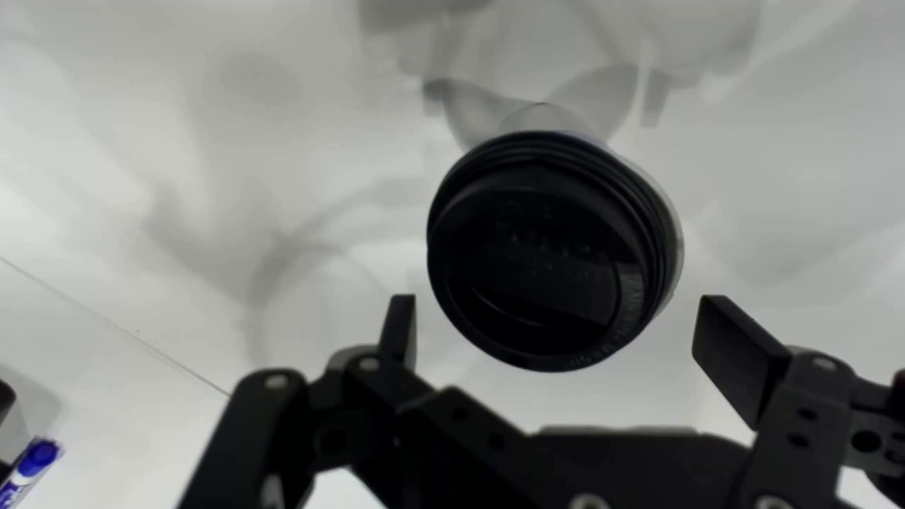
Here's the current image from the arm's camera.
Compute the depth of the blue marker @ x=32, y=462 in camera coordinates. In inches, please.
about 14.2 inches
